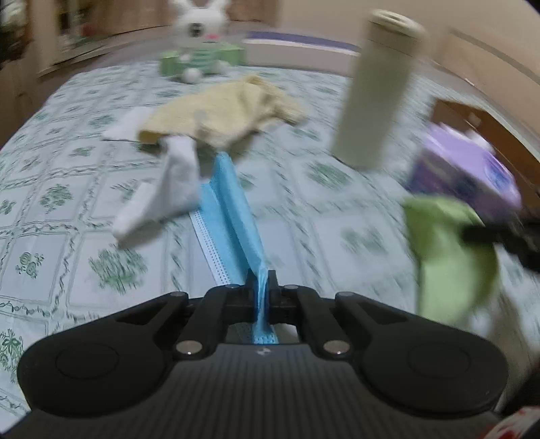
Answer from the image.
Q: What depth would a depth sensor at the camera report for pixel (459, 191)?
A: 206 mm
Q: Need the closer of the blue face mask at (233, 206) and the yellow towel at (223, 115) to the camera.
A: the blue face mask
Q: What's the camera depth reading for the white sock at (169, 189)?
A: 190 mm
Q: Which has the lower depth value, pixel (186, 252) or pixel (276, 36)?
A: pixel (186, 252)
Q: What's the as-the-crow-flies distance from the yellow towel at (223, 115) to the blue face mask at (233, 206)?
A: 141 mm
